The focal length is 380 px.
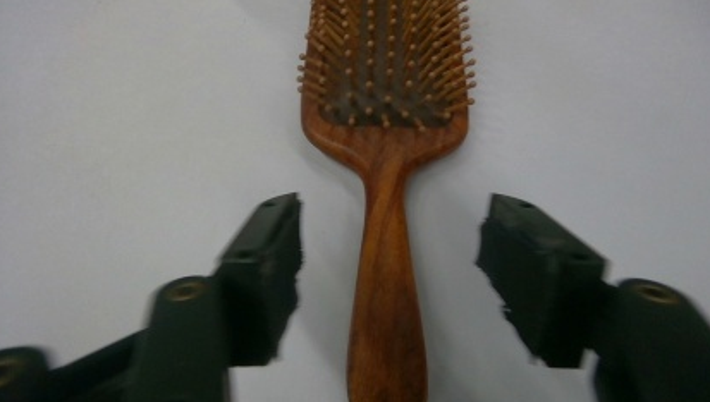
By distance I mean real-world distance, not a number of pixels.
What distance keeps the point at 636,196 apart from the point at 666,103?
0.212 ft

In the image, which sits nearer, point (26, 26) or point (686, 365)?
point (686, 365)

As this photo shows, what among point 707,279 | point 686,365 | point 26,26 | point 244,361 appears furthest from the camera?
point 26,26

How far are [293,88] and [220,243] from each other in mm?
90

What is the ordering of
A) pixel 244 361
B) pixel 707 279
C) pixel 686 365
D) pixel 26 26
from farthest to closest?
pixel 26 26
pixel 707 279
pixel 244 361
pixel 686 365

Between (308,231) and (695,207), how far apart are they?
0.612 ft

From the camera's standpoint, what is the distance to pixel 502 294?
90 millimetres

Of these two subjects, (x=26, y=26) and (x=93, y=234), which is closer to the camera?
(x=93, y=234)

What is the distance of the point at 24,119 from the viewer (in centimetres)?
18.8

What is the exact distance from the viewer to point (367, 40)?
0.183m

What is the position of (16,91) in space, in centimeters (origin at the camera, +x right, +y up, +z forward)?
(-17.7, 5.7, 19.5)

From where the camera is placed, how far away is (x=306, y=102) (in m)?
0.177

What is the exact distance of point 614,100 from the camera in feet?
0.668

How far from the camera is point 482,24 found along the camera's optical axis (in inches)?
8.76

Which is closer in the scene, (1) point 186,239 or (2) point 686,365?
(2) point 686,365

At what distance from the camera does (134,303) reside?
156mm

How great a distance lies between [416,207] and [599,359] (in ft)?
0.374

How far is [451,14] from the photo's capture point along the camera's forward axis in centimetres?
18.5

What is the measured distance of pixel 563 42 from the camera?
0.219m

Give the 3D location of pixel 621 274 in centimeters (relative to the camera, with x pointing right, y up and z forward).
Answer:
(11.9, -3.3, 16.6)

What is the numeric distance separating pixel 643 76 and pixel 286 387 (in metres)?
0.248

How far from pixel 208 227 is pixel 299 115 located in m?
0.072

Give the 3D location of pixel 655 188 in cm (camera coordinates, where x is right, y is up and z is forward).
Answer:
(14.9, 0.6, 18.3)
